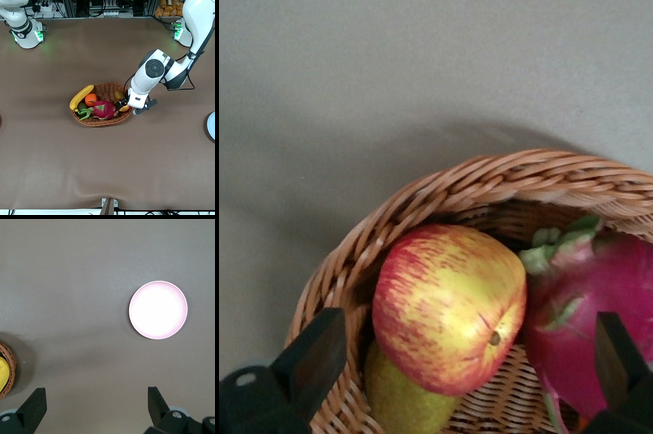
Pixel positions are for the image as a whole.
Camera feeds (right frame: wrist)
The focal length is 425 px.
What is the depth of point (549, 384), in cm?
20.7
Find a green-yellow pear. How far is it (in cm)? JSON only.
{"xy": [401, 408], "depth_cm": 22.0}
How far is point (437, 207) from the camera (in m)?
0.196
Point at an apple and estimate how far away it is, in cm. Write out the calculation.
Location: (450, 308)
Opposite edges: (410, 378), (482, 233)
Apparent size = sqrt((482 - 410)^2 + (378 - 233)^2) = 162 px
Actual size: about 7.0 cm
Distance from the camera = focal length * actual size / apparent size = 425 * 7.0 / 162 = 18.4 cm
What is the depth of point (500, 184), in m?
0.199
